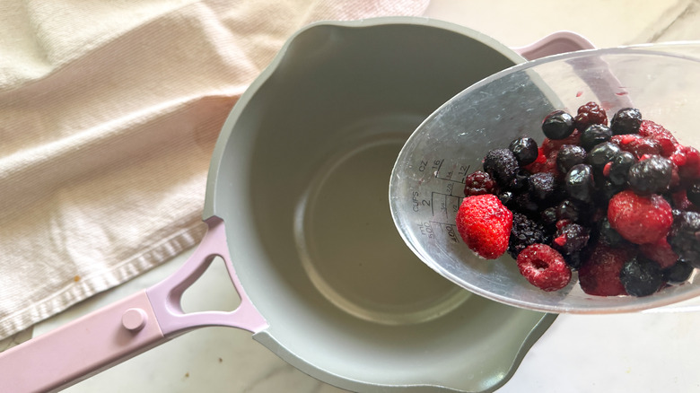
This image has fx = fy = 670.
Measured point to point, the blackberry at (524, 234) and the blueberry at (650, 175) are 2.3 inches apart.
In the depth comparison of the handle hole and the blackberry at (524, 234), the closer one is the blackberry.
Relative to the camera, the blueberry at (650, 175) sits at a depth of 10.4 inches.
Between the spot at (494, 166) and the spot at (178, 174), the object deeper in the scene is the spot at (178, 174).
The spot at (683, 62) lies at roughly 12.0 inches from the camera.
